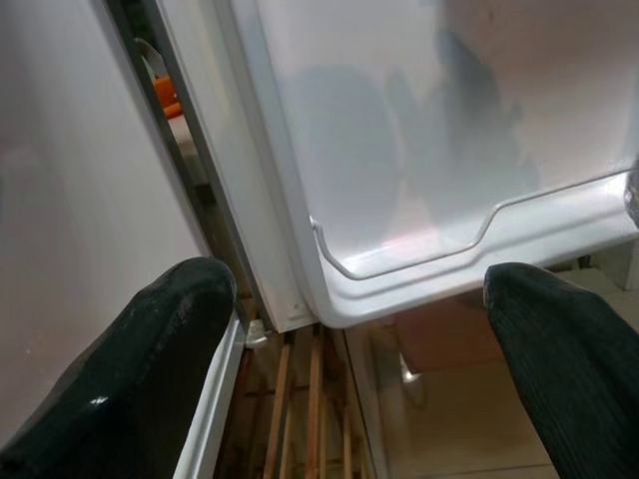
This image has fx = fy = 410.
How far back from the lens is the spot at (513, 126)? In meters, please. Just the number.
0.304
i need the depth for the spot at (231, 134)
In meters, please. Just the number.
0.261
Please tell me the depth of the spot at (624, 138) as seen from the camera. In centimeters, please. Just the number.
32.3
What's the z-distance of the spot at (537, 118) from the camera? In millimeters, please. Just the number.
305
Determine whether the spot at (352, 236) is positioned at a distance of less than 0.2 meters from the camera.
No
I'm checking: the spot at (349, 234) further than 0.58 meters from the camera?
No
